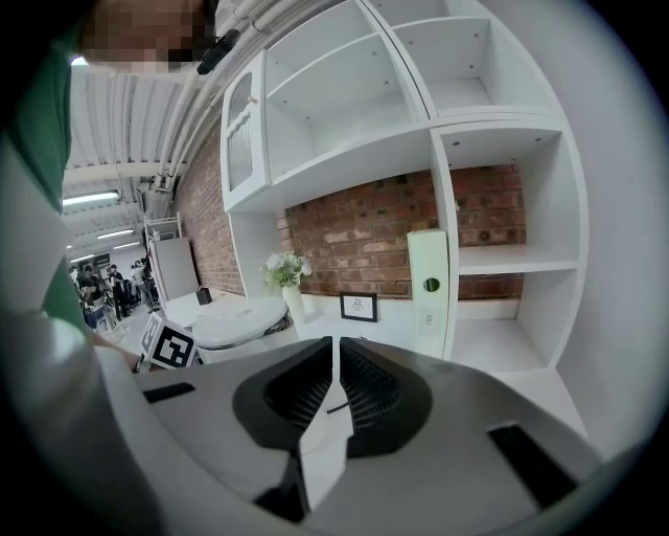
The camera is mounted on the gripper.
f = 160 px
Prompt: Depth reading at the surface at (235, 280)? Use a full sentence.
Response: From where the picture was taken, the surface at (235, 280) is about 1334 mm away.

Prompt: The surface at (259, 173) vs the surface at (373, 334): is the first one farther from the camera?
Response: No.

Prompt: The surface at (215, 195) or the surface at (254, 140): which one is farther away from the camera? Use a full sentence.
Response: In terms of distance to the camera, between the surface at (215, 195) and the surface at (254, 140) the larger belongs to the surface at (215, 195).

